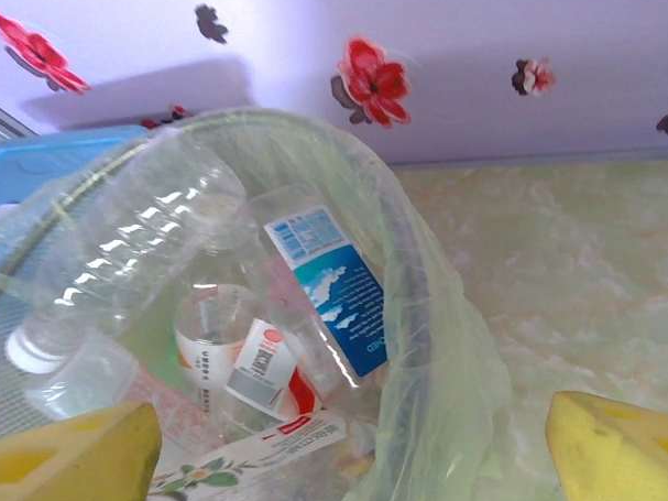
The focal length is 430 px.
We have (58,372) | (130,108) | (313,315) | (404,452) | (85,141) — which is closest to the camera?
(404,452)

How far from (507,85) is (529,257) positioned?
0.552ft

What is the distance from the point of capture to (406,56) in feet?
1.338

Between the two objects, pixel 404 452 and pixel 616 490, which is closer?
pixel 616 490

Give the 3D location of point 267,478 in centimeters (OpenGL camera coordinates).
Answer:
(-2.8, -9.8, -18.4)

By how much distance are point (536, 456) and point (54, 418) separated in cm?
34.3

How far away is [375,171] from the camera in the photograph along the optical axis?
0.169 meters

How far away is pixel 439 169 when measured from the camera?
507 mm

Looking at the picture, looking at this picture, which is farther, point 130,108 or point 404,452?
point 130,108

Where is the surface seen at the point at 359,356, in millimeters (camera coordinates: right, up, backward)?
(12, -50, -203)

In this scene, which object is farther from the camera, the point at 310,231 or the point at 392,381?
the point at 310,231

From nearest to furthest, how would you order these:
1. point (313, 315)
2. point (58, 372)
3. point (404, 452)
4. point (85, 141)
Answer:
point (404, 452) → point (313, 315) → point (58, 372) → point (85, 141)

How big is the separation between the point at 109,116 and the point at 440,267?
62.0cm

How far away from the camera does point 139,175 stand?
0.253 m

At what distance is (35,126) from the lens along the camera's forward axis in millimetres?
692

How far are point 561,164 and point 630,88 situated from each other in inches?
3.63

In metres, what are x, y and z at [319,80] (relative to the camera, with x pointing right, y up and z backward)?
(-0.015, 0.184, -0.464)

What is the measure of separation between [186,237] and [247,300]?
0.183 ft

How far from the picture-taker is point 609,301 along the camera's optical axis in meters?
0.369

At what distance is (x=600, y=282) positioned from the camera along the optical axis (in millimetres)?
379

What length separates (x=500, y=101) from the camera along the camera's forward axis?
42.8cm

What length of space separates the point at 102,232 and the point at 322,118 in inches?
12.85

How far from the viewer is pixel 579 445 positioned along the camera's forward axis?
8.0 centimetres
